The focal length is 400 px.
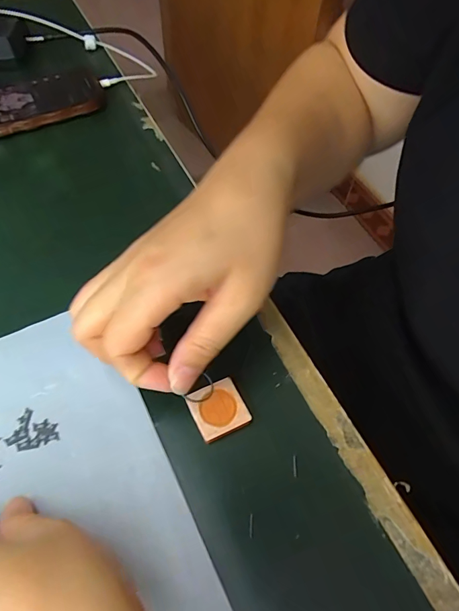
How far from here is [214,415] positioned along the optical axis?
0.23 metres

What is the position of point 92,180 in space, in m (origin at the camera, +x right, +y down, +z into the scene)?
(-0.120, -0.108, 0.349)

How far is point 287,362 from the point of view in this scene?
25.3 cm

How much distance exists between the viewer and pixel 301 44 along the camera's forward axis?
1.07 m

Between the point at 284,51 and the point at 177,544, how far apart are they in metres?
1.18

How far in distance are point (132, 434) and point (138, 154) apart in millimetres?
256

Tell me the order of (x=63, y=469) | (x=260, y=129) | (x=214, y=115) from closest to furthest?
(x=63, y=469) → (x=260, y=129) → (x=214, y=115)

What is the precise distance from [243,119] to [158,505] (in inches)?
45.39

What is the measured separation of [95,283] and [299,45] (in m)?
1.11

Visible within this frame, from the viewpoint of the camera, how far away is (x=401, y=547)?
7.74 inches

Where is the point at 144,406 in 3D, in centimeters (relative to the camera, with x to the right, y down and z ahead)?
(-5.1, 6.0, 23.1)

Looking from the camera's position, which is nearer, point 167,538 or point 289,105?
point 167,538

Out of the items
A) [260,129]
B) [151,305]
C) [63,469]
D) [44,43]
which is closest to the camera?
[151,305]

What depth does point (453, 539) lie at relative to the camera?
0.26 meters

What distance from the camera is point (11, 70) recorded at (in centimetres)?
45.3

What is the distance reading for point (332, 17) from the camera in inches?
34.72

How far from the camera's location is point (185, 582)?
185 mm

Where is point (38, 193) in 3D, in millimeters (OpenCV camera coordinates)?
(-162, -94, 336)

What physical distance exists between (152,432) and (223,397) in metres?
0.04

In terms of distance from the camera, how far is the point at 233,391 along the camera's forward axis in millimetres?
234

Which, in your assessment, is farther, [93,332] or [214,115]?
[214,115]

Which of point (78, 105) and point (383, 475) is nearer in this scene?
point (383, 475)

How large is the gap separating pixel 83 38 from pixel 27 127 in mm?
162
